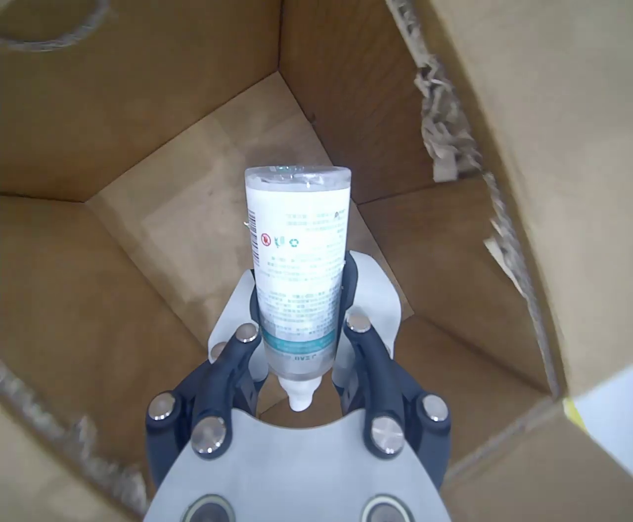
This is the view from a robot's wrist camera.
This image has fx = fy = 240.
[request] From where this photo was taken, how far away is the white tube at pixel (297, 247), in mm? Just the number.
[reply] 85
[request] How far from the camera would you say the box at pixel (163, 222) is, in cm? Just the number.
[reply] 22.3
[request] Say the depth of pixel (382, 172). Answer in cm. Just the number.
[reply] 16.5
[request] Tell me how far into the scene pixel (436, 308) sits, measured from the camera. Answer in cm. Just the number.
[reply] 21.0
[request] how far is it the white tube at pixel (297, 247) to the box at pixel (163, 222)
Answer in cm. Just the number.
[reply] 19.7
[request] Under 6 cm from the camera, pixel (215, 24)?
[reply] No
